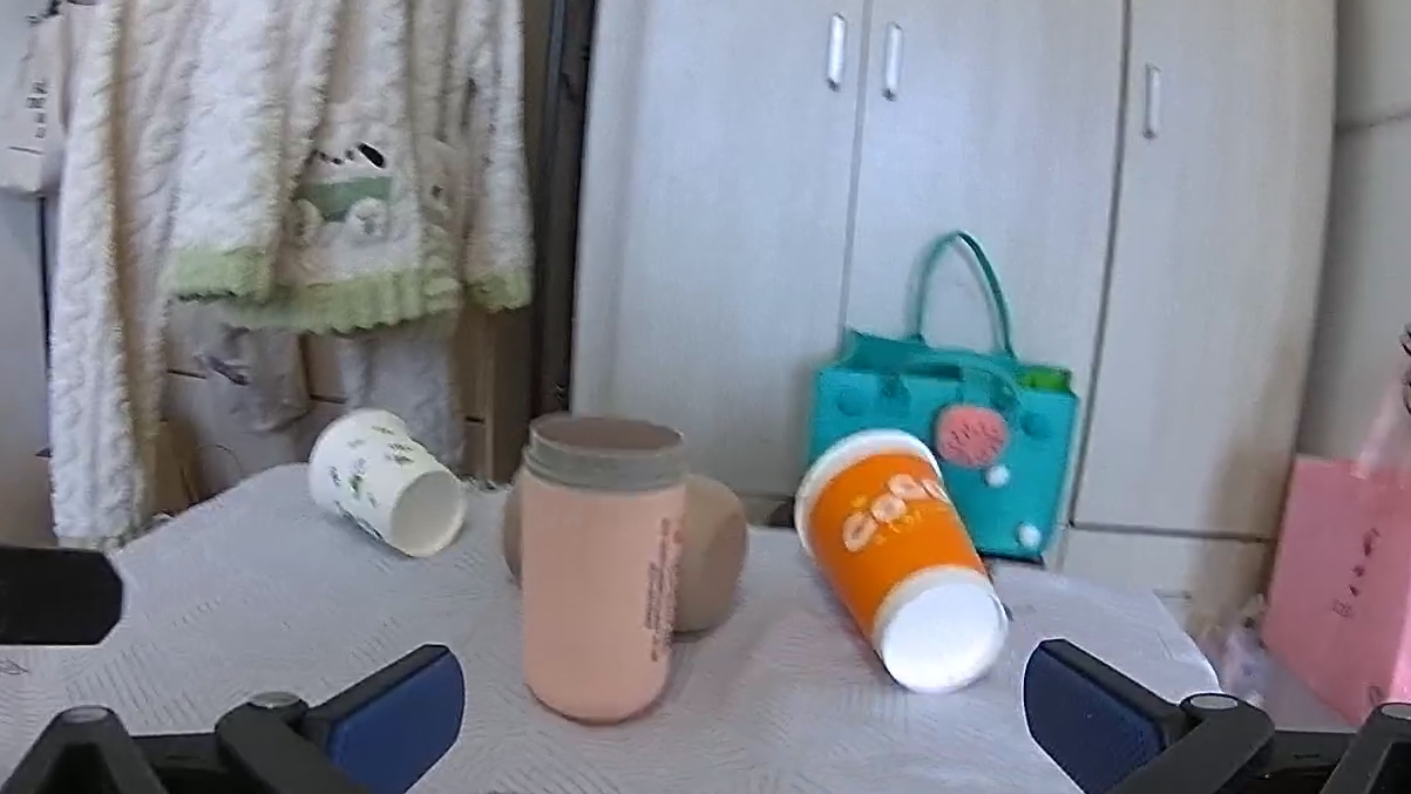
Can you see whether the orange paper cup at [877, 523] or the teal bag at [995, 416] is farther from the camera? Probably the teal bag.
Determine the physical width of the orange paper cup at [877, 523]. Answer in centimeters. That'd be about 7.1cm.
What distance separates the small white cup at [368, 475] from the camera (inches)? 17.9in from the camera.
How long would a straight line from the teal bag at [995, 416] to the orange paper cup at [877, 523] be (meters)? Just about 0.548m.
